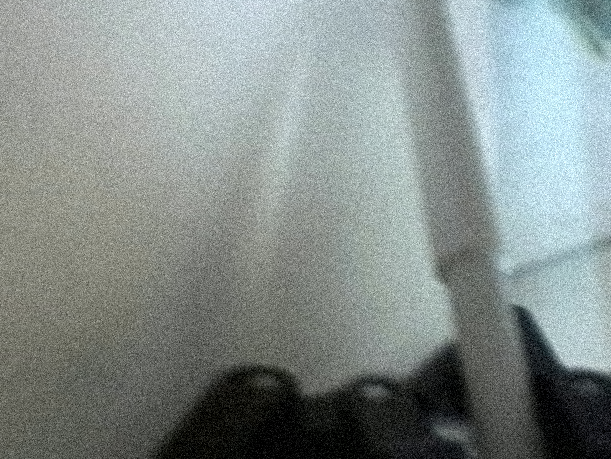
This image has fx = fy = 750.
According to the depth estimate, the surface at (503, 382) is 0.132 m from the camera.
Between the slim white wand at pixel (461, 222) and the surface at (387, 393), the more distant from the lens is the slim white wand at pixel (461, 222).
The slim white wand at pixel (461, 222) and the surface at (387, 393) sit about 0.045 m from each other.
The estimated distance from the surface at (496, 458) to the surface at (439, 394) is 0.037 m.
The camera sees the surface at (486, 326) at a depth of 0.142 m.
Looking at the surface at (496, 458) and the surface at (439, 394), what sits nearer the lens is the surface at (496, 458).
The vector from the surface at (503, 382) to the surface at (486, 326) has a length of 0.013 m.
